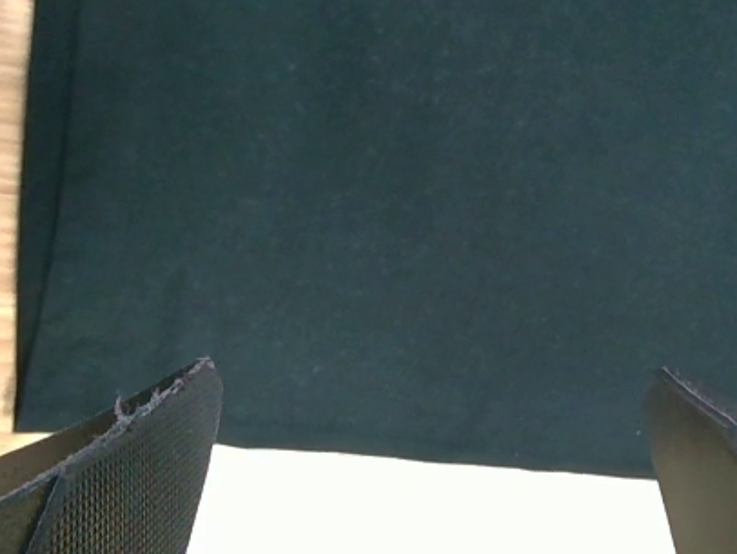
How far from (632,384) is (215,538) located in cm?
20.0

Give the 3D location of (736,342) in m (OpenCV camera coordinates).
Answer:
(0.179, 0.032, 0.327)

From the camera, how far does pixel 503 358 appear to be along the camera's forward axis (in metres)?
0.307

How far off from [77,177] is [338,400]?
0.129 m

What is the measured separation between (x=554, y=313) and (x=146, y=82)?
18.3cm

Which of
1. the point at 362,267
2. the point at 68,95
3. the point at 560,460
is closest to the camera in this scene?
the point at 68,95

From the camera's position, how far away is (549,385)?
316mm

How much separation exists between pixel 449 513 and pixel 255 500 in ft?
0.293

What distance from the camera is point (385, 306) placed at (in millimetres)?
290

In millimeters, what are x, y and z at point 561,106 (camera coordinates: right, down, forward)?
(76, -67, 275)

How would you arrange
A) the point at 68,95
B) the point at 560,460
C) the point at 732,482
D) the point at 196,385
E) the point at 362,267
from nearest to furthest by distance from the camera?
1. the point at 732,482
2. the point at 196,385
3. the point at 68,95
4. the point at 362,267
5. the point at 560,460

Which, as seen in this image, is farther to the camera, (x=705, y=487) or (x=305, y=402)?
(x=305, y=402)

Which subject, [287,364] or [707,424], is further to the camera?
[287,364]

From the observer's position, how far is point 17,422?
280 mm

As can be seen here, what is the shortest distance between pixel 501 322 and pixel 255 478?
12.3 centimetres

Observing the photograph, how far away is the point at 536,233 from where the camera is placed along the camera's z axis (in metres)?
0.291

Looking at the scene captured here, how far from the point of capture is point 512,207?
28.5 centimetres

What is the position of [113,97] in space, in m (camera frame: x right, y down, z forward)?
(-0.084, -0.060, 0.249)

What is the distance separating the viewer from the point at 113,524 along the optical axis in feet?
0.339

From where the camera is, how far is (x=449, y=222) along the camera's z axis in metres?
0.283

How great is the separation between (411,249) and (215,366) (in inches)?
3.50

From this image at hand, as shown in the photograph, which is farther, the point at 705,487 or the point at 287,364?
the point at 287,364

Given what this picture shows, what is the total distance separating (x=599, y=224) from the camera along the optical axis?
0.966ft
